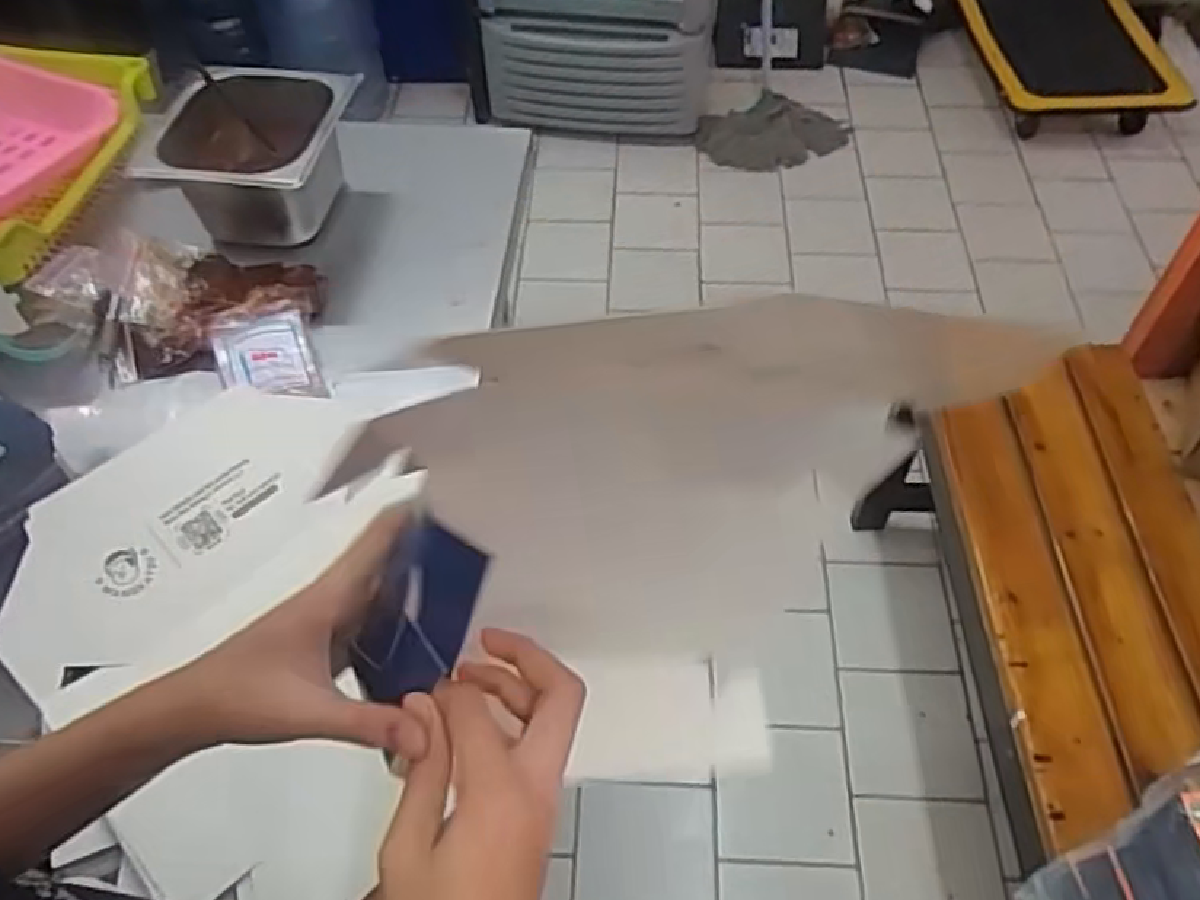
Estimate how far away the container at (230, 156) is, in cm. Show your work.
Endpoints: (126, 167), (342, 167)
Real size ≈ 21.2 cm
Size in the image = 342 - 126 = 216 px
Focal length ≈ 940 px
Distance from the camera = focal length * real size / size in the image = 940 * 21.2 / 216 = 92.3 cm
